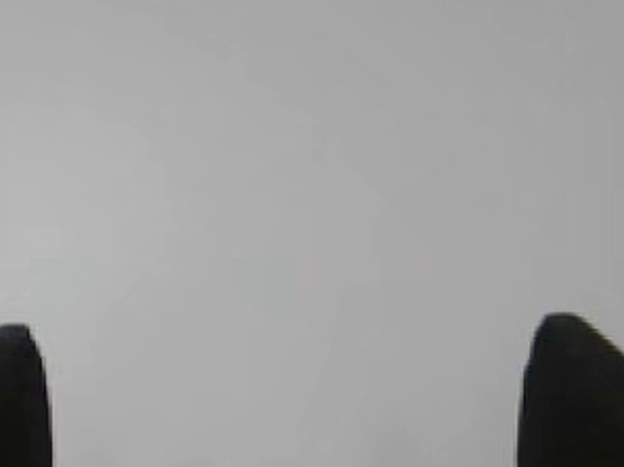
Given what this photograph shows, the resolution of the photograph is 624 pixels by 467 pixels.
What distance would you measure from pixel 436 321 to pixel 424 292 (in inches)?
0.41

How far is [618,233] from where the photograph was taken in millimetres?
347

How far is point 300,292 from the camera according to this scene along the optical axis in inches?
13.04

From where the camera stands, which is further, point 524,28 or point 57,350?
point 524,28

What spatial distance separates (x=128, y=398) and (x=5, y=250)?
0.064 metres

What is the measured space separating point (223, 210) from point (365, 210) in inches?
1.87

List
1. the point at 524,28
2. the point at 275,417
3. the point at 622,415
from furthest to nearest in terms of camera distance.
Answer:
the point at 524,28 → the point at 275,417 → the point at 622,415

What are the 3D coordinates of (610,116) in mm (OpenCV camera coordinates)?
(105, -42, 363)

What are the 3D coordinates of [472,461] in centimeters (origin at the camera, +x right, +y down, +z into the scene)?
(4.8, 6.9, 31.6)

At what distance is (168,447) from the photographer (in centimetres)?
31.1

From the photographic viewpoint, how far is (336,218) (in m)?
0.341

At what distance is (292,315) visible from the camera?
1.077 ft

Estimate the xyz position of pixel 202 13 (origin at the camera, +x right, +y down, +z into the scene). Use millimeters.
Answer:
(-40, -79, 367)

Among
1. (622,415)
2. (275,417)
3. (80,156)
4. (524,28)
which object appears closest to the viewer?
(622,415)

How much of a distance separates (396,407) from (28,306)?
0.391 feet

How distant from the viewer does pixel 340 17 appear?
37.0 cm

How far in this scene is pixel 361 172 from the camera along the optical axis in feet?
1.142

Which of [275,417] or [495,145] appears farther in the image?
[495,145]

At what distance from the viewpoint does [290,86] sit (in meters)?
0.358

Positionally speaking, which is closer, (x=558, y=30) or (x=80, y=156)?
(x=80, y=156)

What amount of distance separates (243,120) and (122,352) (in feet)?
0.294

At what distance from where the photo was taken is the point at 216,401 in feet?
1.040
